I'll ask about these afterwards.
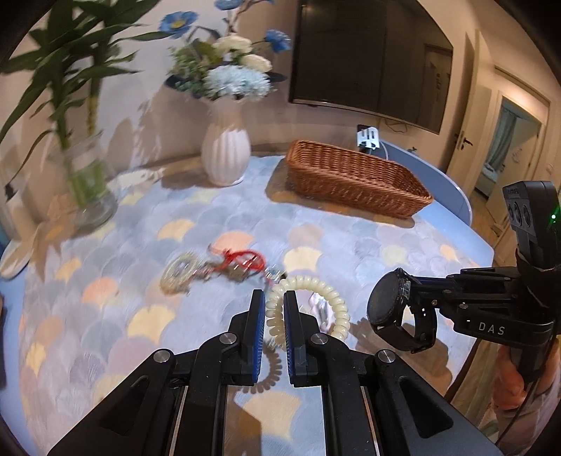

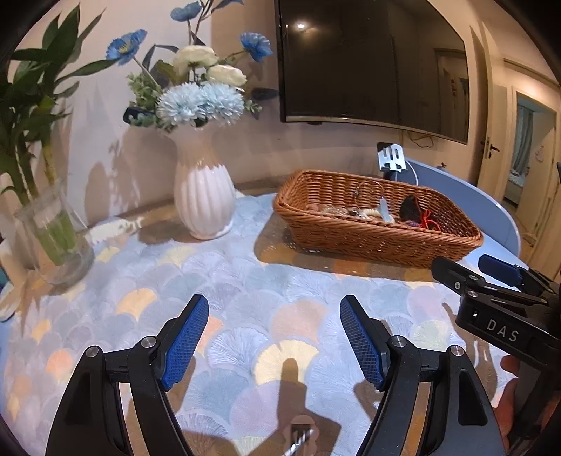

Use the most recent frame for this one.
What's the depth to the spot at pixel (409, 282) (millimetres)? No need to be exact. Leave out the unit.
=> 225
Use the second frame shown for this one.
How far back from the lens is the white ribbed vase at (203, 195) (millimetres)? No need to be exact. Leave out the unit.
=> 273
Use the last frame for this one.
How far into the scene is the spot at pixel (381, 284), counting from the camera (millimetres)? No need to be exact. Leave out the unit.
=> 228
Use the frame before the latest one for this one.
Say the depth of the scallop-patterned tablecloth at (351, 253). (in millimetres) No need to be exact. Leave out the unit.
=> 290
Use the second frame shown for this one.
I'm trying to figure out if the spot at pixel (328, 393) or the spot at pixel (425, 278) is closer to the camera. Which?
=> spot at pixel (328, 393)
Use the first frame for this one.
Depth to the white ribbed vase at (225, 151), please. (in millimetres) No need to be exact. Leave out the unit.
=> 346
